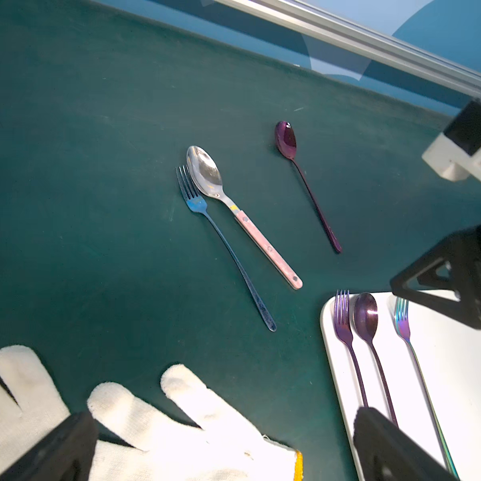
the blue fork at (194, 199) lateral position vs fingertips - 3.8 centimeters left
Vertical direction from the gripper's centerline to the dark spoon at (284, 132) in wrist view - Up
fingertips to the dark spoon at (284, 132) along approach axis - 37.1 centimeters
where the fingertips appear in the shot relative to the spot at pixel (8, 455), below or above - Above
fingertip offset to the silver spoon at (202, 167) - 2.8 centimeters left, then 3.0 centimeters up, then 27.3 centimeters forward
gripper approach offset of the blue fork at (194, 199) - 25.5 centimeters
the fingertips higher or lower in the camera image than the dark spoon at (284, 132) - Lower
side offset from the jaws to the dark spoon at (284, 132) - 8.8 centimeters right
